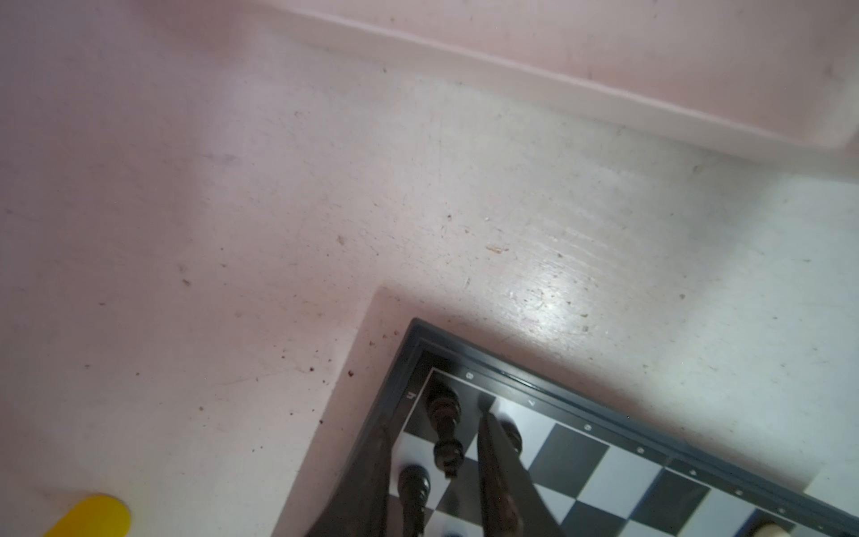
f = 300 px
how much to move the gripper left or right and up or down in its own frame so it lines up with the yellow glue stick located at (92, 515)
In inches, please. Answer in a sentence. In the end effector's frame, pointing the fingers straight at the yellow glue stick located at (92, 515) calls for a shift of 5.8 inches left and 2.4 inches down.
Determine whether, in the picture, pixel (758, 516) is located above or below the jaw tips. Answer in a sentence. In the picture, pixel (758, 516) is below the jaw tips.
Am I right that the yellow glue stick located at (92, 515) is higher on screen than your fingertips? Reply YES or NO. NO.
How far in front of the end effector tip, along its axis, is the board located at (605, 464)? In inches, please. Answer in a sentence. Measured along the approach axis, the fingertips are short of the board located at (605, 464) by 0.6 inches.
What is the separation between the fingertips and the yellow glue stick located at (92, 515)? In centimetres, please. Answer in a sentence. From the fingertips, the distance to the yellow glue stick located at (92, 515) comes to 15.9 centimetres.
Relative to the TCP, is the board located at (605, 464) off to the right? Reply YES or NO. YES
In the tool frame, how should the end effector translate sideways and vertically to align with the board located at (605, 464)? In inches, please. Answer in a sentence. To center the board located at (605, 464) on the tool axis, the gripper moves 2.9 inches right and 1.5 inches down.
